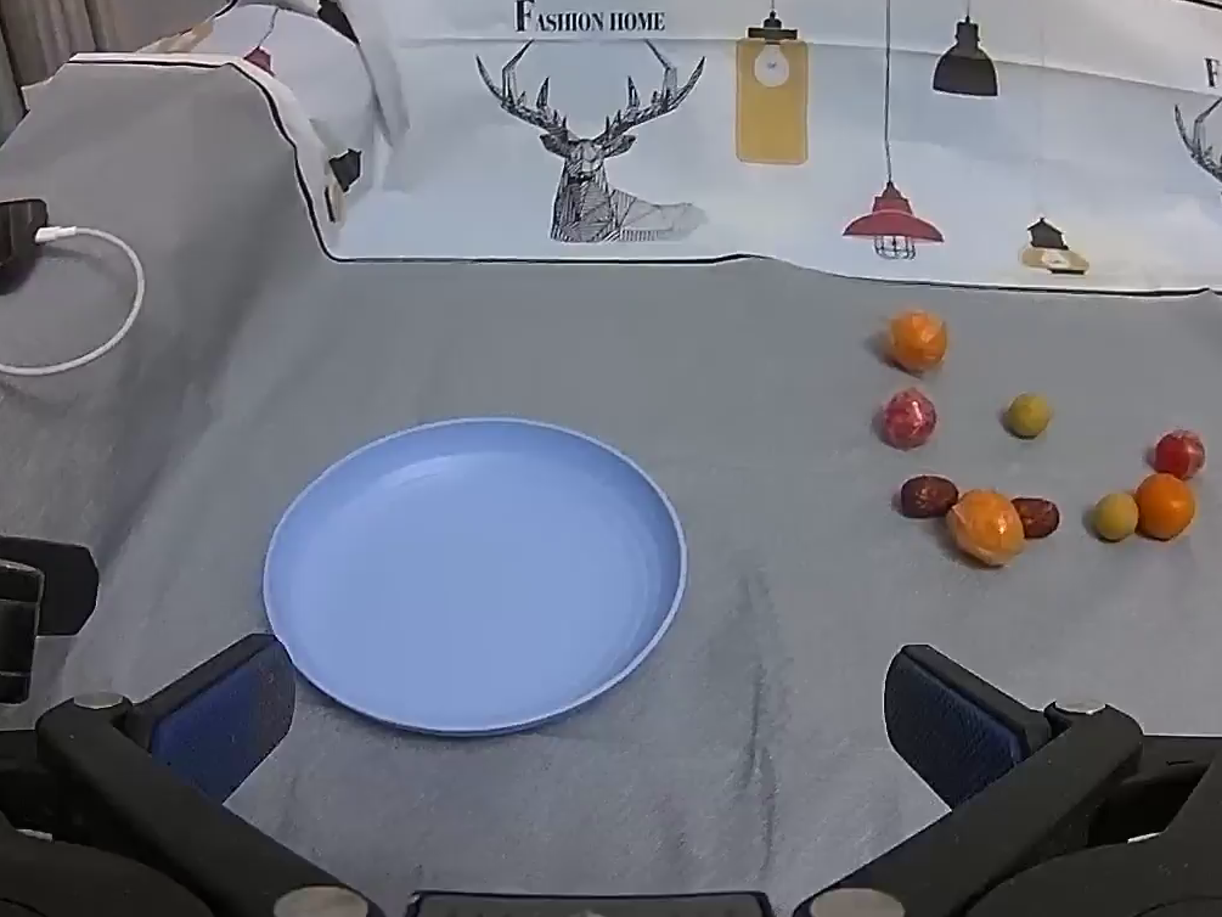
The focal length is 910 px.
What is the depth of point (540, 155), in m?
0.75
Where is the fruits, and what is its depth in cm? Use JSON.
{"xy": [1036, 517], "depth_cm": 43.9}
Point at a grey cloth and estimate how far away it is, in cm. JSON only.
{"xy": [783, 775], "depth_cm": 35.0}
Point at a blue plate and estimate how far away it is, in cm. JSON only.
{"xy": [358, 678], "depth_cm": 39.2}
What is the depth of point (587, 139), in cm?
74.4
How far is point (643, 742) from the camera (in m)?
0.37
